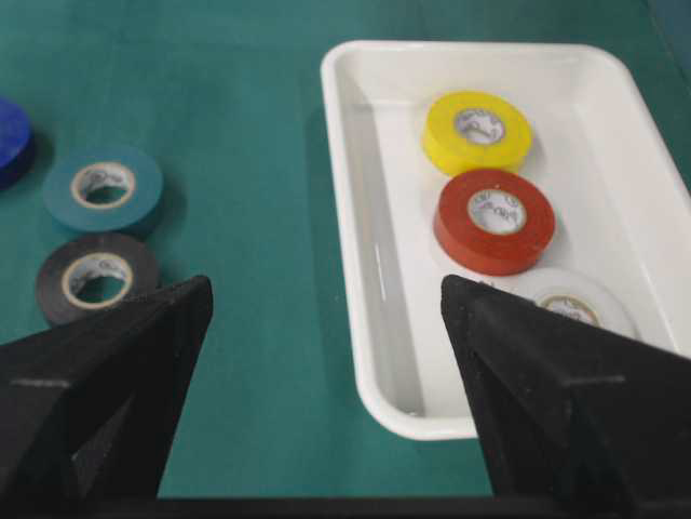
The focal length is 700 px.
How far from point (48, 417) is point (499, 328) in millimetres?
70

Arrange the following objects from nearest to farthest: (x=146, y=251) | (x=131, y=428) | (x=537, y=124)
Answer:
(x=131, y=428) → (x=146, y=251) → (x=537, y=124)

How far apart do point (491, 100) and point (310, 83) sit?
5.15 inches

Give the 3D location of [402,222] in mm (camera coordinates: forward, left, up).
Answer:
(444, -39, 31)

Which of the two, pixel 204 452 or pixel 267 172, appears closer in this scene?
pixel 204 452

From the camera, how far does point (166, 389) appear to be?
0.131 metres

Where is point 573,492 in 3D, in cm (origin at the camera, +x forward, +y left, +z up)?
(9.2, -3.1, -2.9)

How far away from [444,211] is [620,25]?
296 millimetres

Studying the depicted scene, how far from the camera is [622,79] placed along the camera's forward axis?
48.9cm

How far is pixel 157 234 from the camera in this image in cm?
42.2

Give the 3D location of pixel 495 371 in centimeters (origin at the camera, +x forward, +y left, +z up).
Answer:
(11.9, -2.6, -1.7)

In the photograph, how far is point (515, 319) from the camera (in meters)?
0.117

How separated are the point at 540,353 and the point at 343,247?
284mm

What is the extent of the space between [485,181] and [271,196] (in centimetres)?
13.6

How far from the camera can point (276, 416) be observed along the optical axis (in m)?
0.363

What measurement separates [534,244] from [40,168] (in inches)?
12.20

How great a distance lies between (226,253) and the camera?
1.372 feet

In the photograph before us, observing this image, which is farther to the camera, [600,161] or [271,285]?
[600,161]

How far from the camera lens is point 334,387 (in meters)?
0.375

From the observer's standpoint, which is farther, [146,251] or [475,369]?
[146,251]

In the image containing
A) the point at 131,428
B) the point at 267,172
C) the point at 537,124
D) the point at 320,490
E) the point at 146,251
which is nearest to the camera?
the point at 131,428

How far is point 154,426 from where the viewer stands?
0.125 meters

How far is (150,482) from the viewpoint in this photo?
0.122 m
